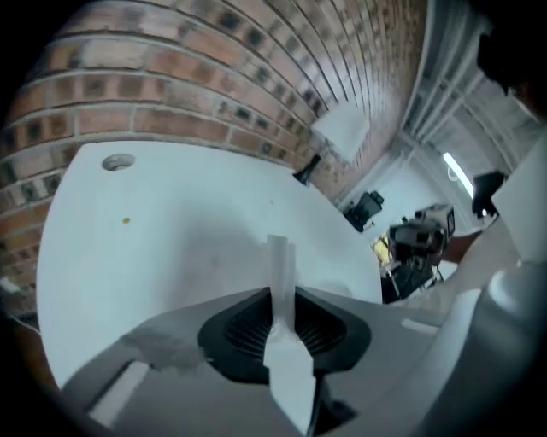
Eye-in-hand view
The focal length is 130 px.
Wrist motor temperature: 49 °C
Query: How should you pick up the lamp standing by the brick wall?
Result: Grip it gently by its dark base or stem rather than the shade, and keep it upright.
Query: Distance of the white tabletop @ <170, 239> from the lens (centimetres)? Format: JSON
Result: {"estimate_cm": 11.3}
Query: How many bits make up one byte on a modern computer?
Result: Eight bits
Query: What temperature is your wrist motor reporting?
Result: 49 °C
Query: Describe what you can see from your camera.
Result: A wide-angle view shows a white table with a round hole in one corner against a brick wall, with a white-shaded lamp at the far end and other equipment in the room beyond.
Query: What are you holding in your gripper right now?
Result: Nothing that I can clearly see
